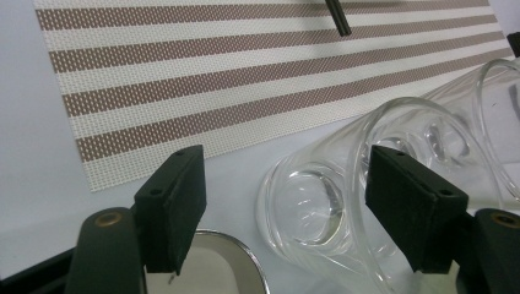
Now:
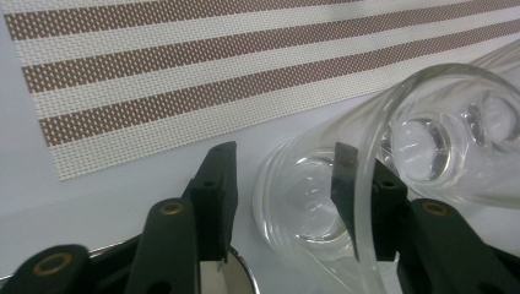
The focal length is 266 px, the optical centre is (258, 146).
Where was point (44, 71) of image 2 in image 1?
[81, 98]
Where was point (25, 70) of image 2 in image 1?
[64, 97]
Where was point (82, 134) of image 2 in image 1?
[111, 151]
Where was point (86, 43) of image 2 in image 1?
[114, 75]
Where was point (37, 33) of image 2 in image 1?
[75, 67]
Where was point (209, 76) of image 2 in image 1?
[217, 103]
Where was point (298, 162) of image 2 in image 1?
[291, 175]
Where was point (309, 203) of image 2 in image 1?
[302, 212]
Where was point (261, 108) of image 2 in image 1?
[261, 130]
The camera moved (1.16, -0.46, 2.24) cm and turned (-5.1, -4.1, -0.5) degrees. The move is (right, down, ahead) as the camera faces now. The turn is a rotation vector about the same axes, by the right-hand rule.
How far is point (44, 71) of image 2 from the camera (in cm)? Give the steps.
In image 1: (81, 98)
Lens distortion: small
With the camera's turn undone = (81, 98) rotated by (5.1, 4.1, 0.5) degrees = (105, 74)
Shift in x = 105 - 44 = 61 px
Pixels from centre = 105 - 258 = -153 px
Depth = (focal length * move right - pixels from centre * move ahead) / shift = (266 * 1.16 - (-153) * 2.24) / 61 = (308.56 - (-342.72)) / 61 = 651.28 / 61 = 10.7 cm
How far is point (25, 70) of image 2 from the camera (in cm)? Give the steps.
In image 1: (64, 97)
Lens distortion: small
With the camera's turn undone = (64, 97) rotated by (5.1, 4.1, 0.5) degrees = (89, 73)
Shift in x = 89 - 25 = 64 px
Pixels from centre = 89 - 258 = -169 px
Depth = (focal length * move right - pixels from centre * move ahead) / shift = (266 * 1.16 - (-169) * 2.24) / 64 = (308.56 - (-378.56)) / 64 = 687.12 / 64 = 10.7 cm
